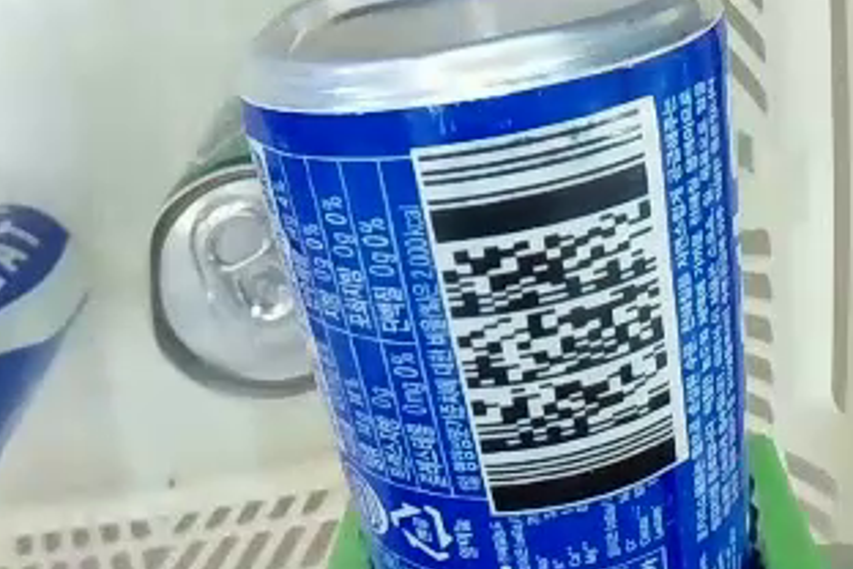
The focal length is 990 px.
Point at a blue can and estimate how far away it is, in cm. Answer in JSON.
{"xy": [526, 414], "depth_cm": 10.1}
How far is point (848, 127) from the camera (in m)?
0.178
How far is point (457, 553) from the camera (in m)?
0.109
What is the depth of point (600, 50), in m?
0.091
